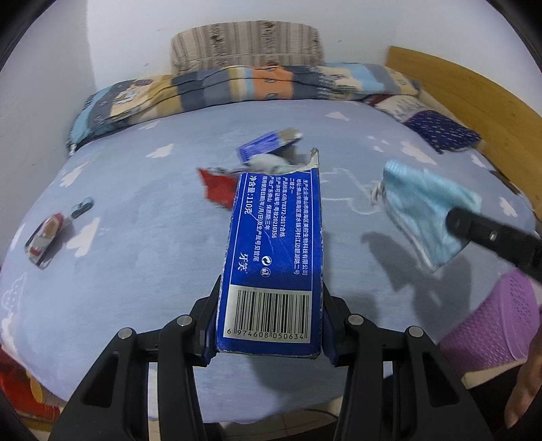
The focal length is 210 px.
Taking the spot at pixel (340,277) as the reference, the spot at pixel (258,72) is farther away by 45.1 centimetres.
Taking the spot at pixel (107,315) as the reference, the spot at pixel (179,58) is farther away by 48.2 centimetres.
Taking the spot at pixel (301,305) as the reference, the spot at pixel (298,114) is farther away by 55.1 centimetres.
The direct distance between the spot at pixel (273,229) and the spot at pixel (301,305) works out to 3.8 centimetres.
Measured from the camera, the spot at pixel (273,229) is 9.9 centimetres away.
The real-world distance between the spot at pixel (340,277) and the spot at pixel (179,58) is approximately 107.6 centimetres.
The vector from the spot at pixel (298,114) to the spot at pixel (107,315) has a length of 73.3 centimetres.
